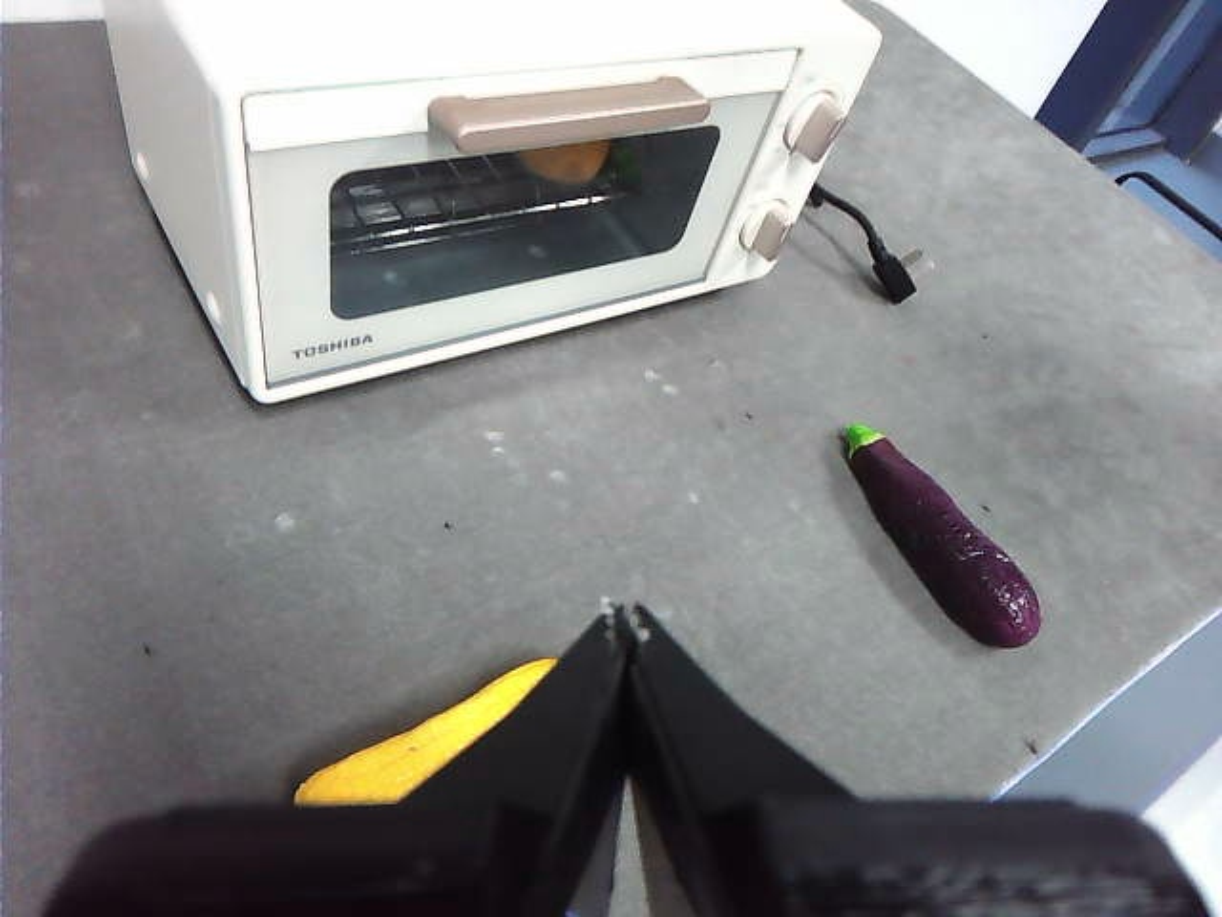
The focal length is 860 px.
Would pushing the purple eggplant to the right, as seen from the camera, move it toward the beige handle? -> no
To shrink the gap between the purple eggplant and the beige handle, which way in the picture should the purple eggplant be slid, left or right? -> left
